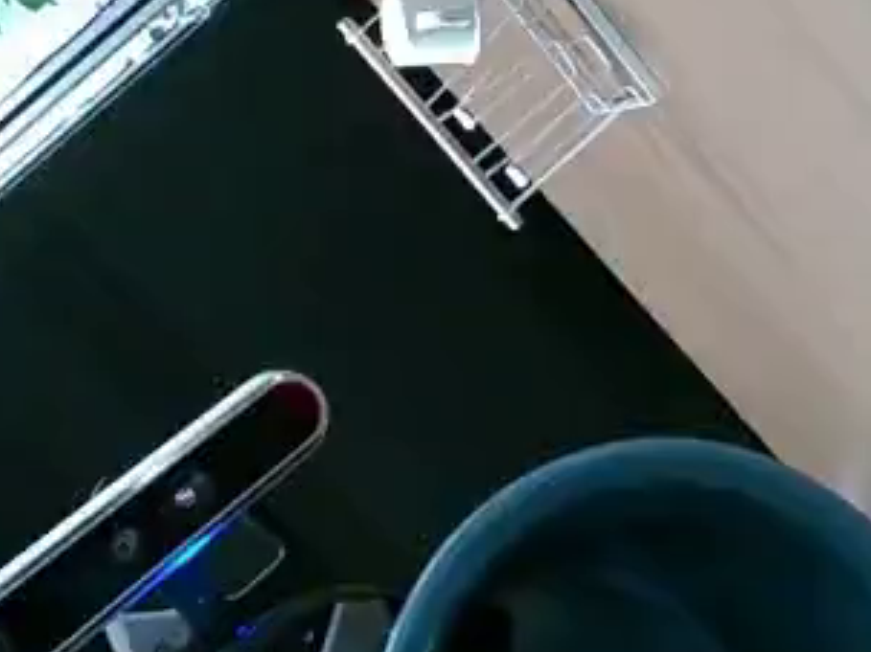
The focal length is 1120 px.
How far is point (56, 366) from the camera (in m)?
1.387
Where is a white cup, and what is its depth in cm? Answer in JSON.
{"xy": [432, 15], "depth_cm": 96.2}
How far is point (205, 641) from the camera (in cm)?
26.1
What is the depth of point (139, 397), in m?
1.414
